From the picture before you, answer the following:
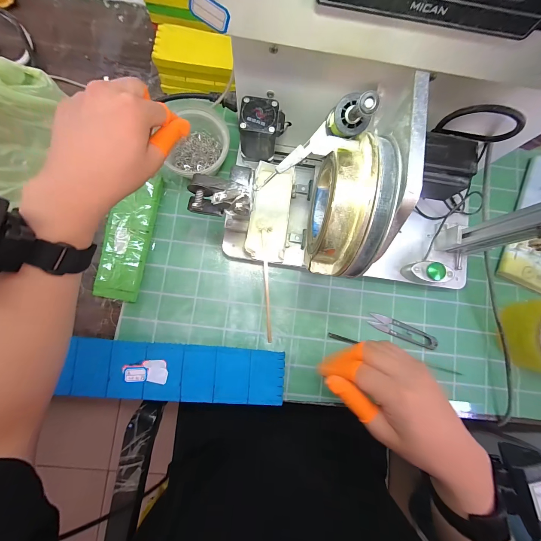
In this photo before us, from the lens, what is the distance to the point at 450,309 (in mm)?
367

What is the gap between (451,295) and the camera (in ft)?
1.214

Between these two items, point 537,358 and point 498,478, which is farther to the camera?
point 537,358

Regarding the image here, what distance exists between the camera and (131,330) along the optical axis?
335 millimetres

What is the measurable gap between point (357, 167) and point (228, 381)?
11.08 inches

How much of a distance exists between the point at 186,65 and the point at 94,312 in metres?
0.363

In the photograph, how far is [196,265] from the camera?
0.356 m

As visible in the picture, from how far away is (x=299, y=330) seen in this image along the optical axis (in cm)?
35.3

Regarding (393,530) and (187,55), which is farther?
(187,55)

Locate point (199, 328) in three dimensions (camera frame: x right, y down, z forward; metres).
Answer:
(-0.098, 0.081, 0.344)

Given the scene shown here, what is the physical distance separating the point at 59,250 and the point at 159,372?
0.182m

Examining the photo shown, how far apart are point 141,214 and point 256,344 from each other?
240 millimetres

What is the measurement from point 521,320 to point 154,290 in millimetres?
501

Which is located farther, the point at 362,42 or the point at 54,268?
the point at 54,268

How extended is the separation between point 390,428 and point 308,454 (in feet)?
0.549

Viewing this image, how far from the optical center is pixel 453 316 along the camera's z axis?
1.203 feet

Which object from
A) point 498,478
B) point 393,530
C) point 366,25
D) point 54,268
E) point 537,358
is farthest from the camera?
point 537,358

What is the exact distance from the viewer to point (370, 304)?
14.32 inches

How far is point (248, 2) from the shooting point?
165 millimetres

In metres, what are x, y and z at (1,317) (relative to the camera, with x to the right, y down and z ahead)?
(-0.209, 0.036, 0.194)

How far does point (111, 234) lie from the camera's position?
1.108 ft

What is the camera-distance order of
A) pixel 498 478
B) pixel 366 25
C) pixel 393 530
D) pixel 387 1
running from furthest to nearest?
pixel 393 530 > pixel 498 478 > pixel 366 25 > pixel 387 1

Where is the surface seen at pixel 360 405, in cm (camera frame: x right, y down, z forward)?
(8.7, 13.0, 23.9)
